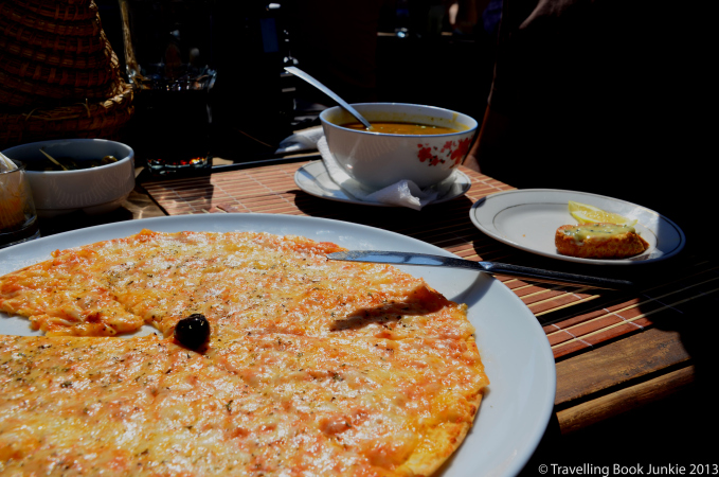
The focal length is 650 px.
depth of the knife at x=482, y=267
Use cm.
41.1 centimetres
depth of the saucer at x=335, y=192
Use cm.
55.9 centimetres
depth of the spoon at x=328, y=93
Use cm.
60.7 centimetres
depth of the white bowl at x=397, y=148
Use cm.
54.1 centimetres
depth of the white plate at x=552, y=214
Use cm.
52.7 centimetres
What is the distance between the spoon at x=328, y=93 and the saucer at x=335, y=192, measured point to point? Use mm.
107 millimetres
